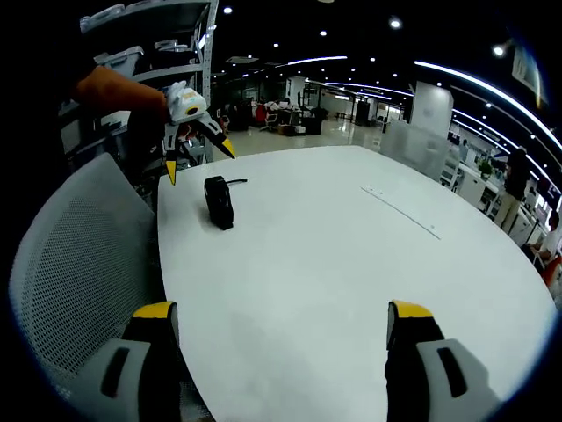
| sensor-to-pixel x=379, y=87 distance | 427.6 cm. |
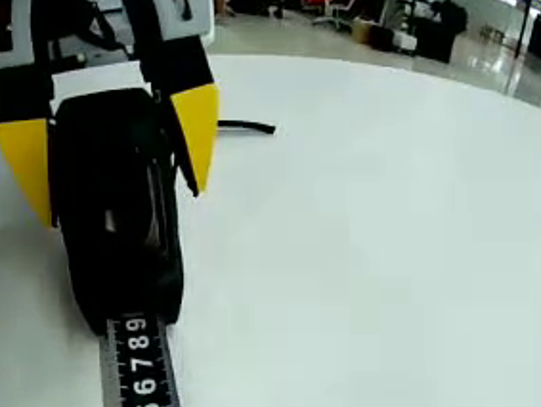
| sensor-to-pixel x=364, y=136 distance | 36.0 cm. |
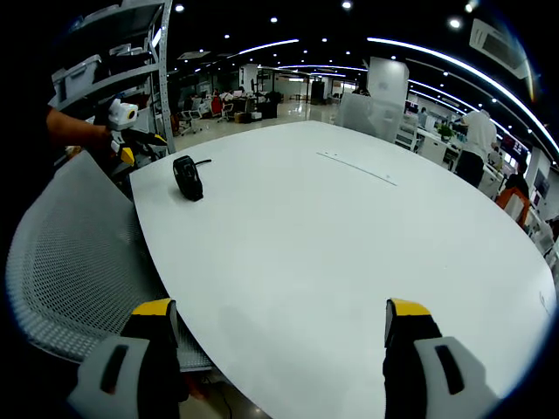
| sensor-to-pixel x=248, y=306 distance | 20.5 cm. |
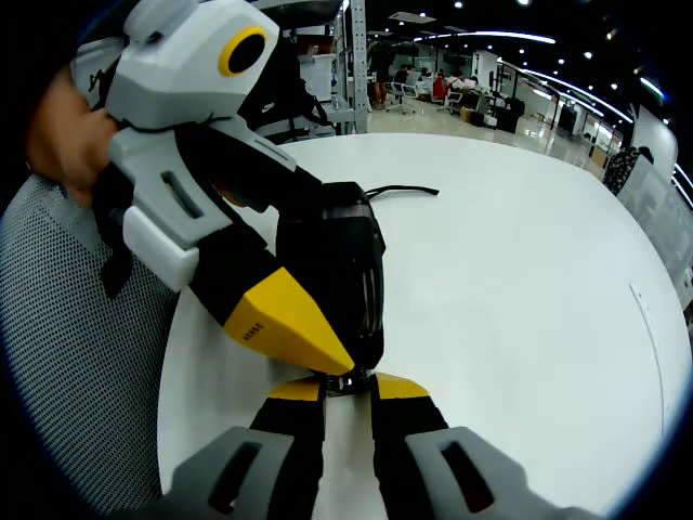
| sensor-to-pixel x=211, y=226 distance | 6.4 cm. |
